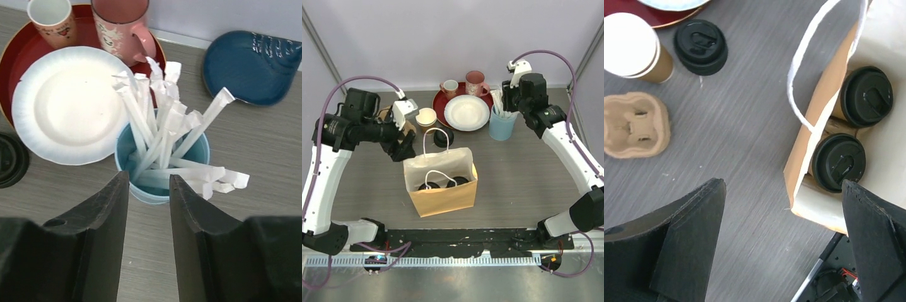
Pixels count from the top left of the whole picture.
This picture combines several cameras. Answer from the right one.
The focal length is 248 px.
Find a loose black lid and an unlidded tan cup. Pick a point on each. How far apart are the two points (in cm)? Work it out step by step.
Loose black lid: at (701, 46), depth: about 41.1 cm
Unlidded tan cup: at (625, 45), depth: about 34.9 cm
Gap across the image: about 9.0 cm
Depth gap = 41.1 - 34.9 = 6.2 cm
Straight-line distance = sqrt(gap across the image^2 + depth gap^2) = sqrt(9.0^2 + 6.2^2) = 10.9 cm
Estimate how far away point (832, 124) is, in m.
0.426
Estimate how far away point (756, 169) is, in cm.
46.8
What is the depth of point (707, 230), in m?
0.116
